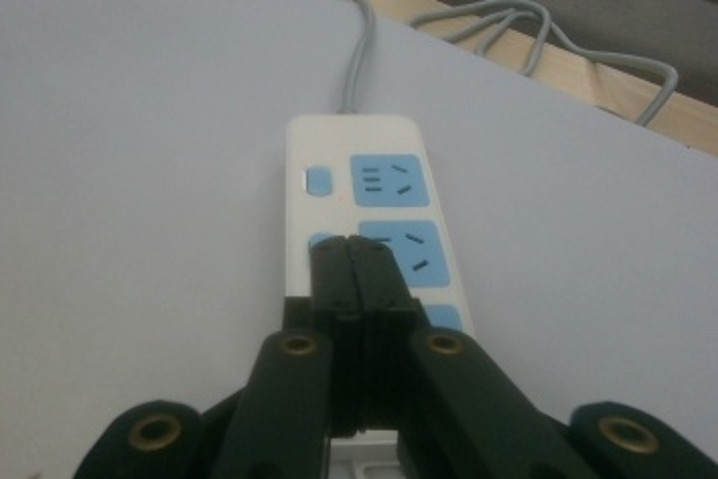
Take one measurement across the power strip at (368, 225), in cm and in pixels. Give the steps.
True size ≈ 6.9 cm
Edge pixels: (286, 225), (443, 225)
Size in pixels = 443 − 286 = 157 px
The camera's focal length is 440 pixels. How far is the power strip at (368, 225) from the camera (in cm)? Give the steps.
Depth = focal length × true size / size in pixels = 440 × 6.9 / 157 = 19.3 cm
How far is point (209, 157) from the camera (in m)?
0.26
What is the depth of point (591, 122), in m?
0.28
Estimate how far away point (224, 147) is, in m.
0.27
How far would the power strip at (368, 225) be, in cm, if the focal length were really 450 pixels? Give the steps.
Depth = focal length × true size / size in pixels = 450 × 6.9 / 157 = 19.8 cm
